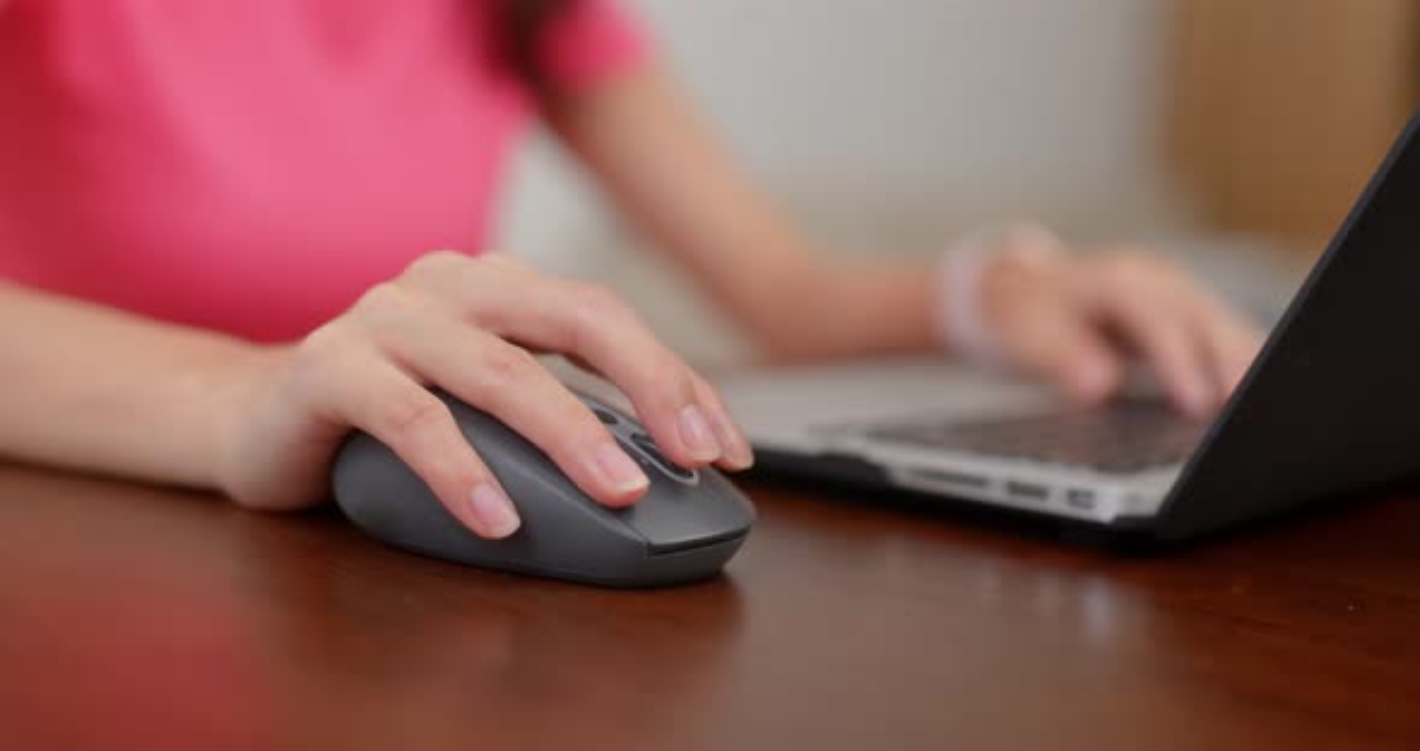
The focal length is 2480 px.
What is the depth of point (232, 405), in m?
0.645
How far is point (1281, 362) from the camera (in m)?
0.586
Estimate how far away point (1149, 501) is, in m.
0.631
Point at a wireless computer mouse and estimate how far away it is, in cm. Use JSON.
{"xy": [554, 511], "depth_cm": 57.7}
